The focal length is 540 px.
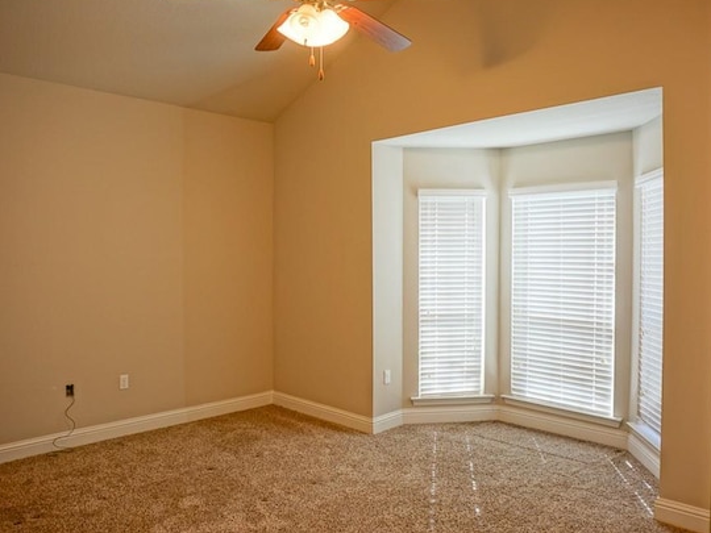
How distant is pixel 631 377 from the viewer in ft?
13.4

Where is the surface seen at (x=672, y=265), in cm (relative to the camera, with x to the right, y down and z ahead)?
(177, -1, 299)

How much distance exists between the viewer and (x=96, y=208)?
175 inches

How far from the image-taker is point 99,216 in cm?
446

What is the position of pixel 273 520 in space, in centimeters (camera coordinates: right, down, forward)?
(-47, 145, 311)

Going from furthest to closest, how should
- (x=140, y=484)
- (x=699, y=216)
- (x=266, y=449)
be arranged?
(x=266, y=449) → (x=140, y=484) → (x=699, y=216)

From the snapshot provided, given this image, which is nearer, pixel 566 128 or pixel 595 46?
pixel 595 46

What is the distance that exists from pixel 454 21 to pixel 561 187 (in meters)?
1.56

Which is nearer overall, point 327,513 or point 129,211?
point 327,513

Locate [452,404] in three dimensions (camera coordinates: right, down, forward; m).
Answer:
(0.87, 1.24, 4.87)

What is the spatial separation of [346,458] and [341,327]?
123 cm

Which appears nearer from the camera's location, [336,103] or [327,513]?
[327,513]

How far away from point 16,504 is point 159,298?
75.8 inches

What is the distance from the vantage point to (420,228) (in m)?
4.87

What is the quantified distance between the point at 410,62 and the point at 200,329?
2992 millimetres

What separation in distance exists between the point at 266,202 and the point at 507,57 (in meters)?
2.79

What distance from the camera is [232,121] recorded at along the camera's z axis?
5257 mm

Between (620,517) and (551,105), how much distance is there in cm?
253

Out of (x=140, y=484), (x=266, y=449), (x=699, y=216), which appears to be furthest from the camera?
(x=266, y=449)

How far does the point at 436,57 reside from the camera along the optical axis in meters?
4.13

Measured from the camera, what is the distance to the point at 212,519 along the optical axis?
123 inches

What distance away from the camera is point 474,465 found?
3.87m

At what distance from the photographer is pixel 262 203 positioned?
5.53 m
